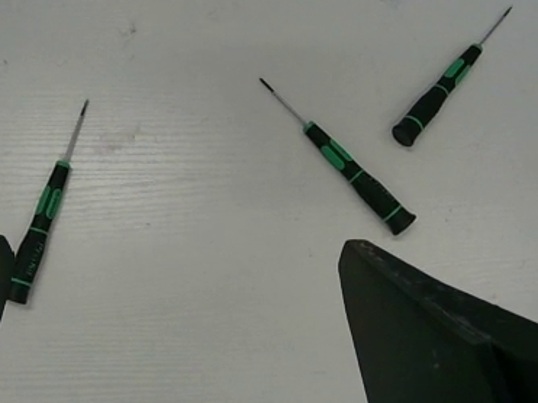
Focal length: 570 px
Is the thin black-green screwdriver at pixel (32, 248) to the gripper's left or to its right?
The lateral correction needed for the thin black-green screwdriver at pixel (32, 248) is to the left.
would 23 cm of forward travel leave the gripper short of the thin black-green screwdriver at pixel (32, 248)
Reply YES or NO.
NO
